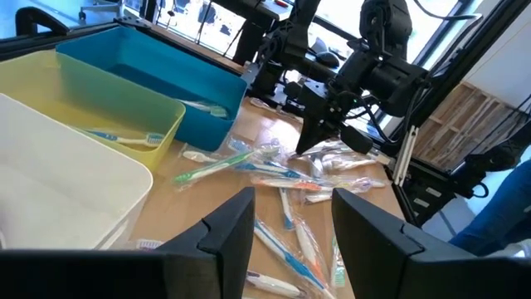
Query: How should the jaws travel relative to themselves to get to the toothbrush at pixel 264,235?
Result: 1.5 cm left, 15.4 cm down and 17.9 cm forward to get there.
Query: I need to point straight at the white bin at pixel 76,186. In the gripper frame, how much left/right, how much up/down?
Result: To line the gripper up with the white bin at pixel 76,186 in its own frame, it should move 19.9 cm left and 6.6 cm down.
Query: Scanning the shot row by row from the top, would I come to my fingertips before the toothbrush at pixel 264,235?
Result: Yes.
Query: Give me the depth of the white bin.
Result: Close to 26.2 cm.
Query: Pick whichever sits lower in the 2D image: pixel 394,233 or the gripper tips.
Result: In the 2D image, pixel 394,233 appears lower than the gripper tips.
